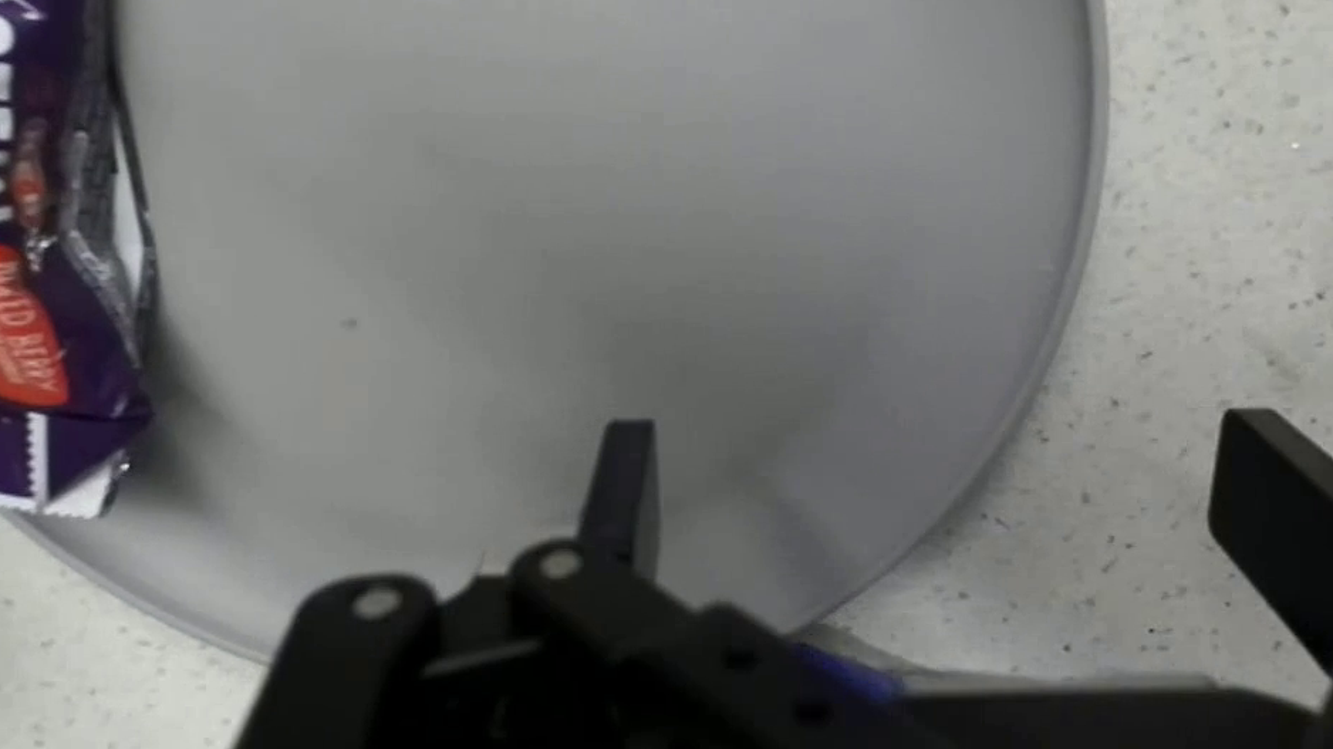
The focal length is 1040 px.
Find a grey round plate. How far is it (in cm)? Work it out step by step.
Location: (621, 111)
Opposite edges: (159, 247), (1085, 247)
Size in the image = 1085 - 159 = 926 px
Physical size ≈ 19.5 cm
Distance = focal length * physical size / size in the image = 1040 * 19.5 / 926 = 21.9 cm
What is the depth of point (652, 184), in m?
0.21
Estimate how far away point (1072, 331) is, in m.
0.23
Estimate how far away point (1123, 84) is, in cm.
20.8
